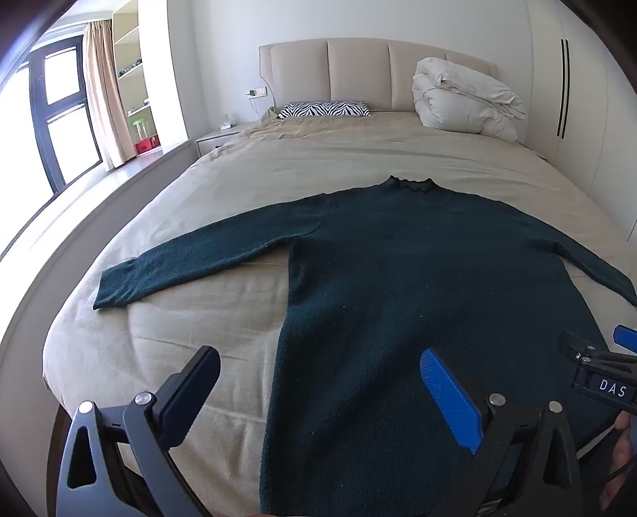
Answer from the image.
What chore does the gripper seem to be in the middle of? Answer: Laying out or folding clothing
depth of the headboard near (x=358, y=72)
Give it in inches. Answer: 48.9 inches.
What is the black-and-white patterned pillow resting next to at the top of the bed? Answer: The padded headboard
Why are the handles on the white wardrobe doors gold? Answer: The handles on the white wardrobe doors are black, not gold.
